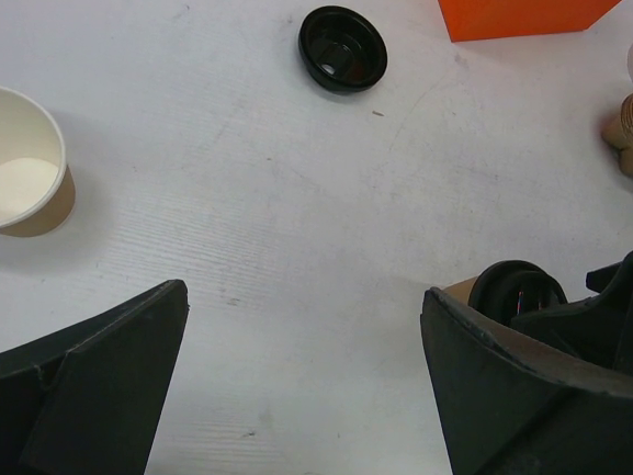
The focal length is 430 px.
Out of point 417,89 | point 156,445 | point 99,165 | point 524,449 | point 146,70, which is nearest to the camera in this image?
point 524,449

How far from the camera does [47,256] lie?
32.3cm

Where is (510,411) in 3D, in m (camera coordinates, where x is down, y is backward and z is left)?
(0.032, -0.079, -0.036)

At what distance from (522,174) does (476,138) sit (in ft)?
0.220

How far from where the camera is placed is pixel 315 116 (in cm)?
41.1

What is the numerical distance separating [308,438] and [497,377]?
30.6cm

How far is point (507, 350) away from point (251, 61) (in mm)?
379

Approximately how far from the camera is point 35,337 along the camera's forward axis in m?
0.311

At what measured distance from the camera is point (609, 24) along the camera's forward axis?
56.3cm

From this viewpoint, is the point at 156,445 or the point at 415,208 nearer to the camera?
the point at 156,445

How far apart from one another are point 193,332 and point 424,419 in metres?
0.219

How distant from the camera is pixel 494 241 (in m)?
0.445

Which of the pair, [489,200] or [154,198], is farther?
[489,200]

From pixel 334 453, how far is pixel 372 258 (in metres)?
0.172

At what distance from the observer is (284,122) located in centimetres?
40.0

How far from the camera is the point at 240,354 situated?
35.1 cm

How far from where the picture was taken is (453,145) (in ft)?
1.483

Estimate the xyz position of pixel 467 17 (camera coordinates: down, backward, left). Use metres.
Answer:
(-0.229, -0.447, -0.157)

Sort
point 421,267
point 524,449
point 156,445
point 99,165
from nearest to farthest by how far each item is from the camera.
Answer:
point 524,449, point 156,445, point 99,165, point 421,267

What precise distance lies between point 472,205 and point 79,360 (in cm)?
42.0

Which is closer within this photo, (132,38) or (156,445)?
(156,445)

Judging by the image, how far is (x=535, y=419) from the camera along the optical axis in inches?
2.75

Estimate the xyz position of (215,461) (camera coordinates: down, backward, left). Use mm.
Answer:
(174, -331, 79)
